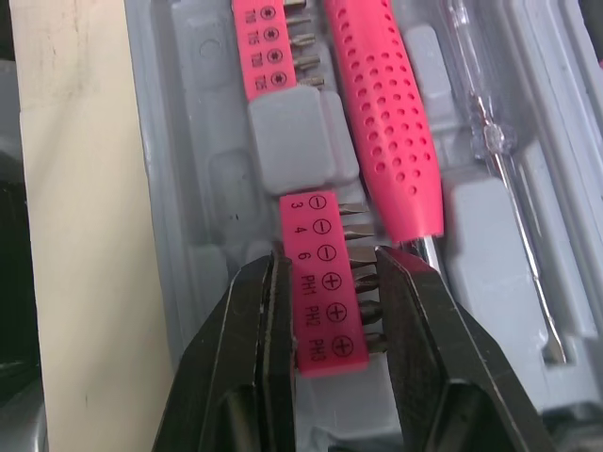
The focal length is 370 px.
What's the distance to point (366, 328) from the camera position?
3.7 inches from the camera.
I'm checking: point (310, 372) further than 6 inches from the camera? (Y/N)
N
Distance of point (165, 146) from the lens?
About 4.4 inches.
Depth reading at point (287, 41)?
Somewhere near 4.4 inches.
Point (540, 271): less than 7 inches from camera? (Y/N)
Y
Determine whether point (178, 109) is located at a distance greater than 10 inches from the camera. (Y/N)
N
